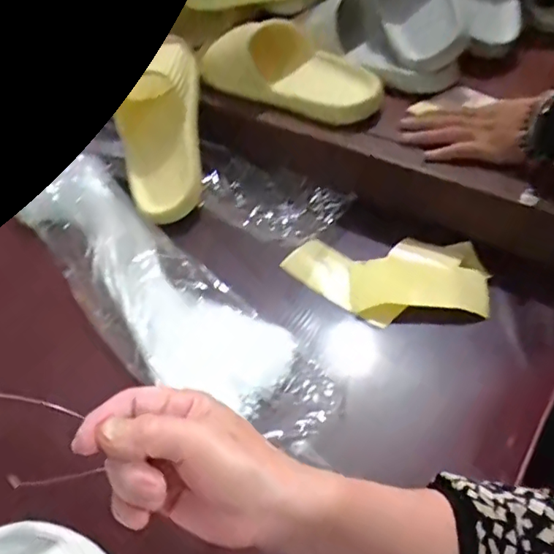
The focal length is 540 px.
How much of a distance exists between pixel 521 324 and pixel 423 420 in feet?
0.519

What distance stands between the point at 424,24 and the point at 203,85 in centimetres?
27.4

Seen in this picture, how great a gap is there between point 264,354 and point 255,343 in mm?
14

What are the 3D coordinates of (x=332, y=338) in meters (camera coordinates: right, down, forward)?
(0.060, 0.066, 0.581)

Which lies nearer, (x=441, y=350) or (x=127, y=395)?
(x=127, y=395)

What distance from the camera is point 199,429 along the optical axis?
0.958ft

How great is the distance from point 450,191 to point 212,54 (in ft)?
1.142

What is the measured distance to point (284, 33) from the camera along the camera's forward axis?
0.615 metres

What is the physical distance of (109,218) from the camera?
0.613 meters

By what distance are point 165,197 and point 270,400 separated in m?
0.287

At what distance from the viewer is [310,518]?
0.299 metres

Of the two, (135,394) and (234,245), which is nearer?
(135,394)

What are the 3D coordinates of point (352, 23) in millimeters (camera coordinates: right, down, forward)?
(107, -358, 757)

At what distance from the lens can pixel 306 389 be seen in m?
0.481

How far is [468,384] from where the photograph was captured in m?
0.549

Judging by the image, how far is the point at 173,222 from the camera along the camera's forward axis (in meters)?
0.628

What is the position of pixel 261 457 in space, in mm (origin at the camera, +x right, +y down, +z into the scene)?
(-9, 100, 299)

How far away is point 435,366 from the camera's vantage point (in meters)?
0.552

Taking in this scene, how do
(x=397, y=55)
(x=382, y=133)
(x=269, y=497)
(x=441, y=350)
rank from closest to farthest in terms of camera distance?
(x=269, y=497)
(x=441, y=350)
(x=382, y=133)
(x=397, y=55)

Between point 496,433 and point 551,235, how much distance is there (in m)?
0.215

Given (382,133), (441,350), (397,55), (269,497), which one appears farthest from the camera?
(397,55)

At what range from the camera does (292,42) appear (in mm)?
628

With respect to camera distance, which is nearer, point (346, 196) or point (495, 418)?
point (495, 418)
